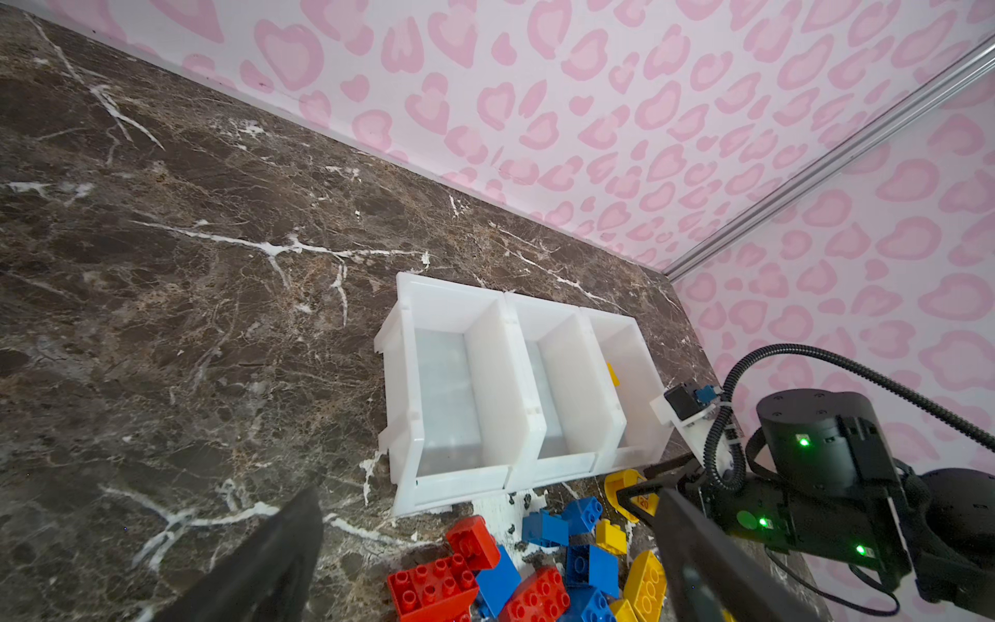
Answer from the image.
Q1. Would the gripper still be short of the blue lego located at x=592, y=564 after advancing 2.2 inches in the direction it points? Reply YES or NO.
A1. YES

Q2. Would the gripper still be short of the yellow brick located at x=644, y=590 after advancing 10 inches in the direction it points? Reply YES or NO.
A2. NO

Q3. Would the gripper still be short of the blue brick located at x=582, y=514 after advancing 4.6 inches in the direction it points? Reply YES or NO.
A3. YES

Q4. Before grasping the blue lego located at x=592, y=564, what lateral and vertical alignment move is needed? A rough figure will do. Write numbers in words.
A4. four inches right; ten inches down

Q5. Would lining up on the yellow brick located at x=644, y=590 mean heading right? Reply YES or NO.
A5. YES

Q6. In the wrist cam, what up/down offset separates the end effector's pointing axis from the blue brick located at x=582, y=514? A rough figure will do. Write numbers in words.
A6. nine inches down

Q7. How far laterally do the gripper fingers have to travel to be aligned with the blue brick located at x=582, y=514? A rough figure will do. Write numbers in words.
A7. four inches right

